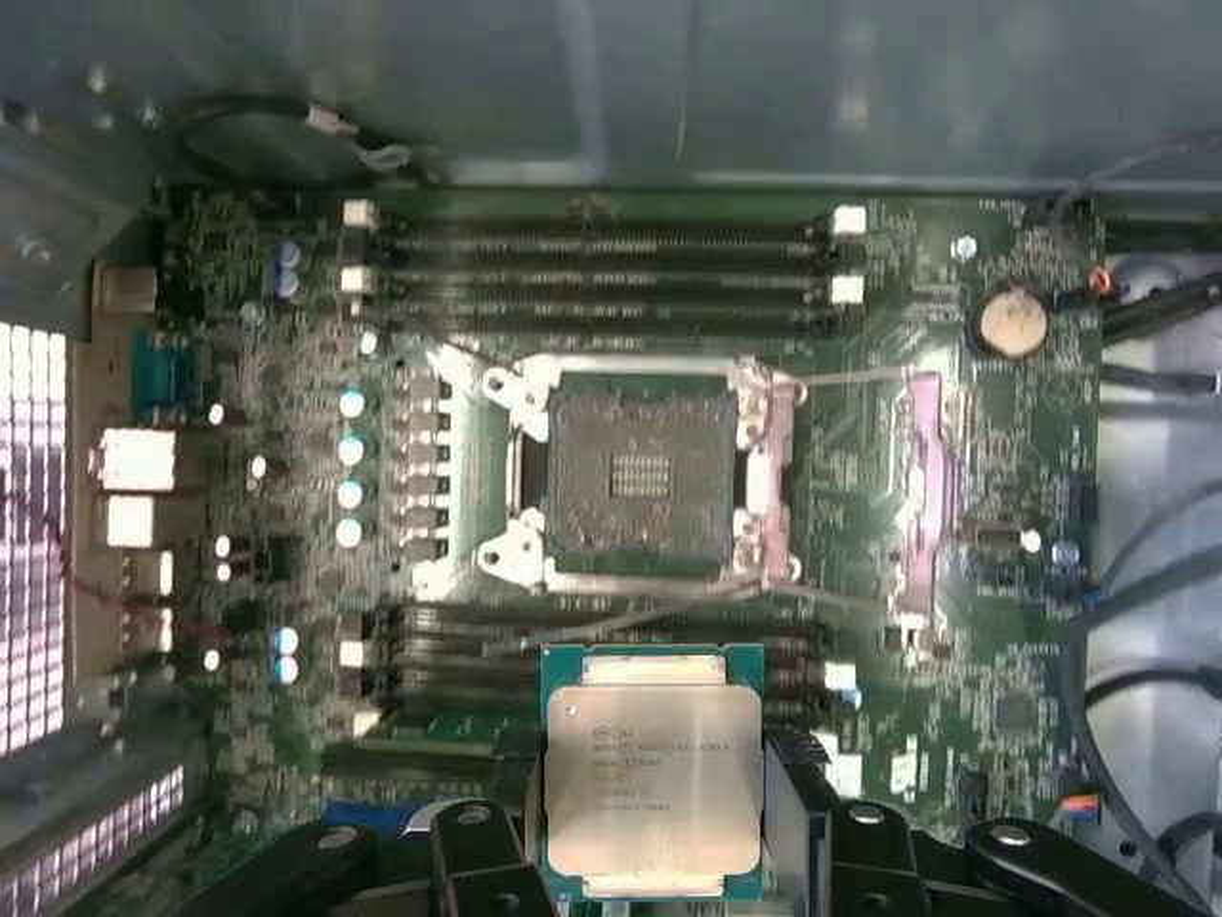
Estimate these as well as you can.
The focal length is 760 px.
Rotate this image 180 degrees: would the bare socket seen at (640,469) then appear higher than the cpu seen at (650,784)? no
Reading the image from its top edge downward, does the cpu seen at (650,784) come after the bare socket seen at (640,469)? yes
